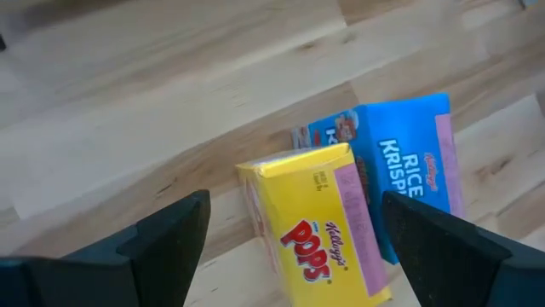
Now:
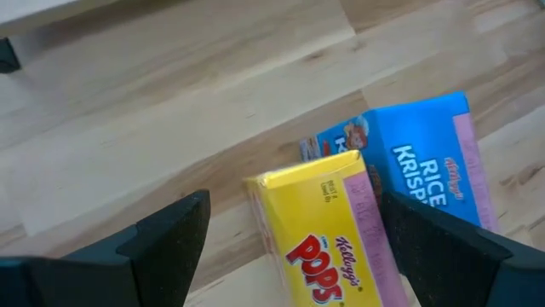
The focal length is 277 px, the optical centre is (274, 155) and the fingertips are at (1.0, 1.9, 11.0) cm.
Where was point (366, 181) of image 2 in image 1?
[354, 172]
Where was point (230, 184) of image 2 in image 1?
[222, 170]
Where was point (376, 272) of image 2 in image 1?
[361, 253]
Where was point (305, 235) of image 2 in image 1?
[298, 220]
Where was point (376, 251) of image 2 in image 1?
[361, 235]
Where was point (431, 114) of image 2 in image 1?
[415, 113]
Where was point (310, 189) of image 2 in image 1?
[303, 179]
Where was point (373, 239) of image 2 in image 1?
[359, 224]
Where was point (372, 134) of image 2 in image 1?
[361, 127]
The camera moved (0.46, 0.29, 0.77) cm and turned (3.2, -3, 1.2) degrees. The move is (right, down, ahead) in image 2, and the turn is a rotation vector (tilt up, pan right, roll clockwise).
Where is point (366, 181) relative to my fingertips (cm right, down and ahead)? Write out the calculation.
In image 1: (354, 172)
Lens distortion: small
Without the rotation = (354, 172) rotated by (-3.2, 3, -1.2) degrees = (371, 186)
Shift in x = 371 - 366 = 5 px, too small to triangulate
Depth ≈ 10.5 cm
Right of the camera = (x - centre x) * depth / focal length = (366 - 274) * 10.5 / 277 = 3.5 cm
Down from the camera = (y - centre y) * depth / focal length = (181 - 155) * 10.5 / 277 = 1.0 cm
Offset = (right, down, depth) - fingertips = (3.5, 1.0, 10.5) - (1.0, 1.9, 11.0) = (2.5, -0.9, -0.5) cm
If I closed now, would that point be between the fingertips? maybe
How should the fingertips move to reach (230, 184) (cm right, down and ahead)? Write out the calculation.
In image 1: (222, 170)
Lens distortion: small
Without the rotation = (222, 170) rotated by (-3.2, 3, -1.2) degrees = (237, 186)
Shift in x = 237 - 230 = 7 px, too small to triangulate
Depth ≈ 21.5 cm
Right of the camera = (x - centre x) * depth / focal length = (230 - 274) * 21.5 / 277 = -3.4 cm
Down from the camera = (y - centre y) * depth / focal length = (184 - 155) * 21.5 / 277 = 2.3 cm
Offset = (right, down, depth) - fingertips = (-3.4, 2.3, 21.5) - (1.0, 1.9, 11.0) = (-4.4, 0.4, 10.5) cm
If I closed now, would that point be between the fingertips? no
